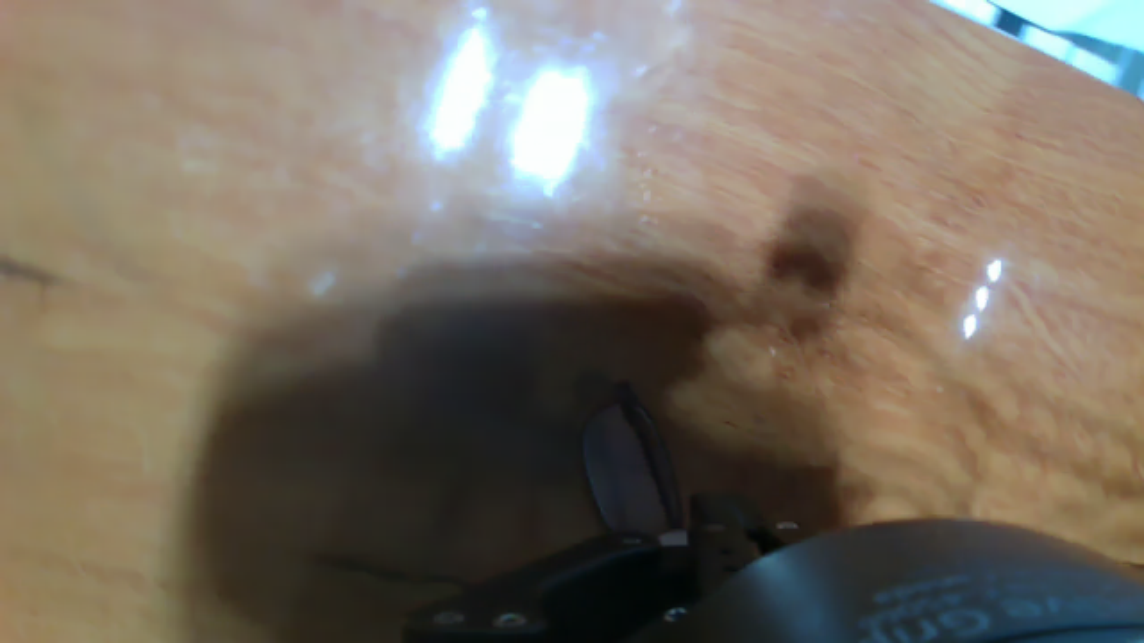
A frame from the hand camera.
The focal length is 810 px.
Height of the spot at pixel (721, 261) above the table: 0.000 metres
